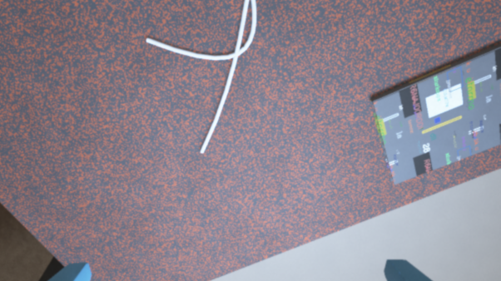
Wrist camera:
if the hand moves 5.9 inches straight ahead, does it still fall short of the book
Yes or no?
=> yes
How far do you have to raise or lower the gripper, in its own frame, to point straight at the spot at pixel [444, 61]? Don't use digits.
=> one inch up
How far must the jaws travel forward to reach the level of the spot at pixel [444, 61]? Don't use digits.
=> eleven inches
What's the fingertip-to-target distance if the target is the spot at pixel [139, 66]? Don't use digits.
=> twelve inches
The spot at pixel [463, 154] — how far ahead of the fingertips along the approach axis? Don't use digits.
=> eleven inches
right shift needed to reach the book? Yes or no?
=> yes
